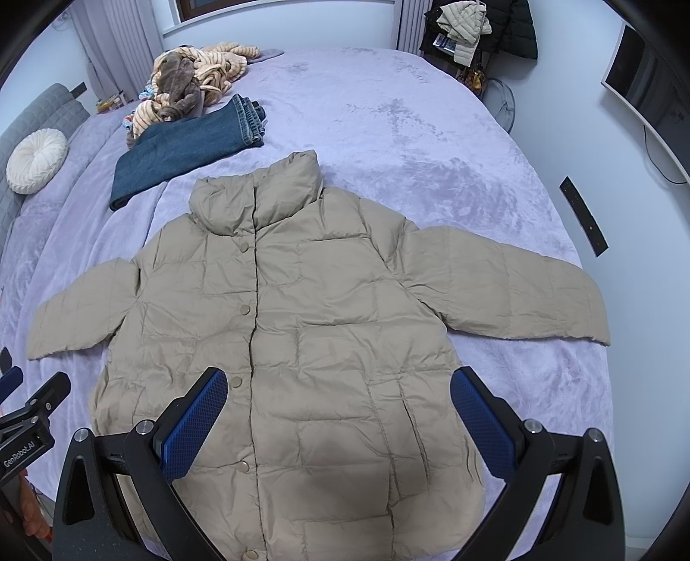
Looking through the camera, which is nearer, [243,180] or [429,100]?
[243,180]

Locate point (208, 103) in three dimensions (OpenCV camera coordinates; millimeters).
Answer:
(-432, -640, 645)

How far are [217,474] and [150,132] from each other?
32.23 inches

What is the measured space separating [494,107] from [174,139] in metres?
1.899

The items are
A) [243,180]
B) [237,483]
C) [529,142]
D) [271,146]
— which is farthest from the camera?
[529,142]

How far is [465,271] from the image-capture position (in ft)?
1.182

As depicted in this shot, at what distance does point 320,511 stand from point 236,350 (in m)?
0.223

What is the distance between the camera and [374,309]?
329 mm

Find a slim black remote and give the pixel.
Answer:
[583, 216]

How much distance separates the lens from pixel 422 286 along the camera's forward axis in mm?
345

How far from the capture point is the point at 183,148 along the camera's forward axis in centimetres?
51.0

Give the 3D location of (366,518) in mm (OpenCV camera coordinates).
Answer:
(34, 255, 222)

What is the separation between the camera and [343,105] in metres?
0.607

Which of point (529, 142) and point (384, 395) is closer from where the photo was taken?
point (384, 395)

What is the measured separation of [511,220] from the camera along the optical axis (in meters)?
0.412

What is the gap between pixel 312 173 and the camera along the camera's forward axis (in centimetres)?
38.7

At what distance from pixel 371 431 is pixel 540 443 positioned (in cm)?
24.2

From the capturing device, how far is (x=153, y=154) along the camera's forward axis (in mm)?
509
